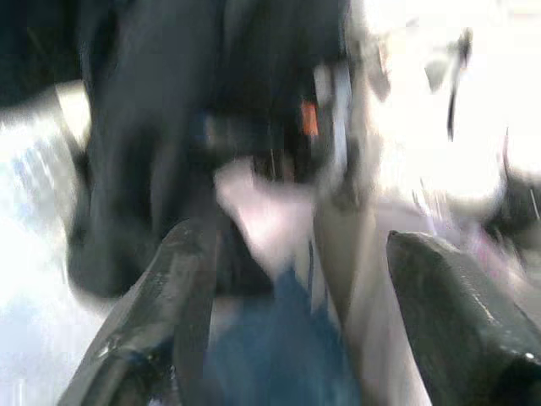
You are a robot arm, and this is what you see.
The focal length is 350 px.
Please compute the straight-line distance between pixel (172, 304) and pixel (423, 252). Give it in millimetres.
The distance is about 59 millimetres.
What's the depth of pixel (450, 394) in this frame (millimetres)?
Estimated at 65 millimetres.
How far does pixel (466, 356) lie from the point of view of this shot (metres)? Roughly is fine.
Somewhere near 0.06 metres.
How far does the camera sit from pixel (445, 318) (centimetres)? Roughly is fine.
Around 7 centimetres.
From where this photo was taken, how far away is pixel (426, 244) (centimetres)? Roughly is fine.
Depth: 8 centimetres.
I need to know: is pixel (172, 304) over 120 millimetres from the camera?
no
